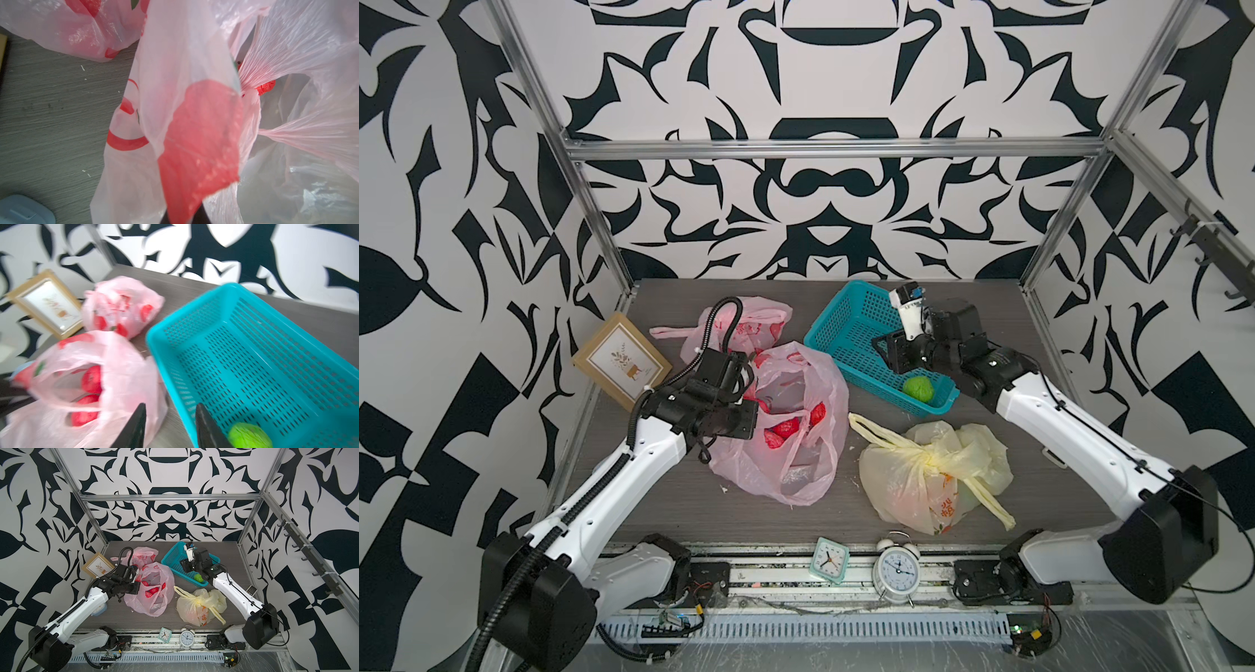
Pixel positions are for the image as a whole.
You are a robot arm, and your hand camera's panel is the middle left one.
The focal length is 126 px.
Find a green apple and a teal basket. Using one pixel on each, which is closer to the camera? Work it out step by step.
Green apple: pixel (249, 436), depth ≈ 21.4 cm
Teal basket: pixel (252, 359), depth ≈ 31.7 cm
Compare the depths: 21.4 < 31.7
Answer: green apple
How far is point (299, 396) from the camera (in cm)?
26.7
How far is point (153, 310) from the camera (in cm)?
37.7
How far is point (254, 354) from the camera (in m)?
0.32
